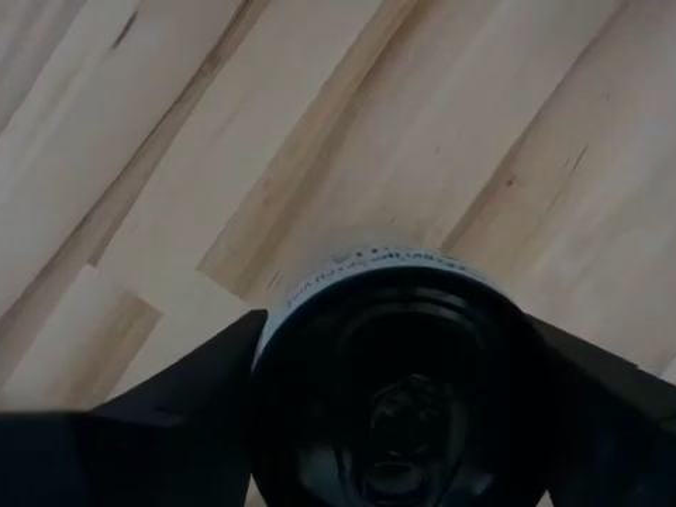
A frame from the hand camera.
[request] Let me know the depth of the point at <449, 330>.
[reply] approx. 81 millimeters
[request] How far back from the lens is the point at <348, 324>?
[reply] approx. 80 millimeters
[request] Identify whichever of the point at <296, 320> and the point at <665, 368> lies farther from the camera.
[reply] the point at <665, 368>
[request] How far does the point at <618, 76> lie from the point of view of this shot?
[reply] approx. 220 millimeters
